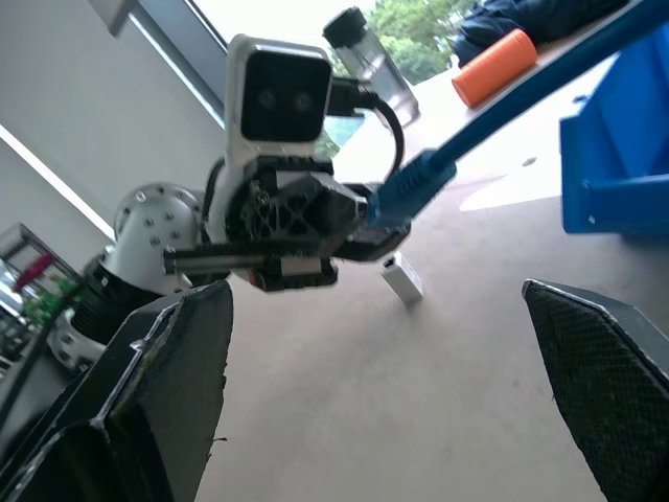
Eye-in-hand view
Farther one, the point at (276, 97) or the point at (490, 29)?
The point at (490, 29)
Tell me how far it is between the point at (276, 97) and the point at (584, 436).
17.2 centimeters
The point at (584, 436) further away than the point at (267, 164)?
No
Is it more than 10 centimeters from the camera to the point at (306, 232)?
Yes
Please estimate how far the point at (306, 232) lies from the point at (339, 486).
15.0 centimeters
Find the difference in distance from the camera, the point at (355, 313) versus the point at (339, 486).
11.4 centimeters
